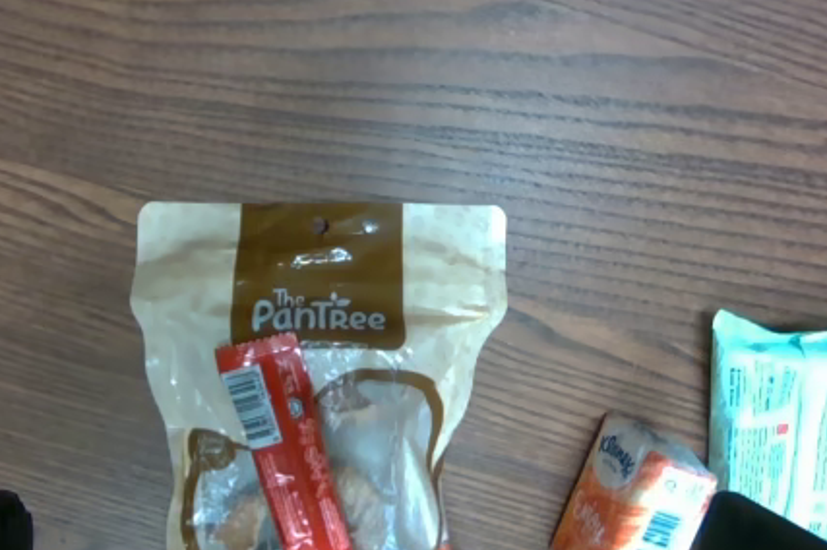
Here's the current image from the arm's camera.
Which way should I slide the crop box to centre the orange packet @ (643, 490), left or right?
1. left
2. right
2

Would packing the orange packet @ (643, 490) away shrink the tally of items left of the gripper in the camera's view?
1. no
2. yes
1

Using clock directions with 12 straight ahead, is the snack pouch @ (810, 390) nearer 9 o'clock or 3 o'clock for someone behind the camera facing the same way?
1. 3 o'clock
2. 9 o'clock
1

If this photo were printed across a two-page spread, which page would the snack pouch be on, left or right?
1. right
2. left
1

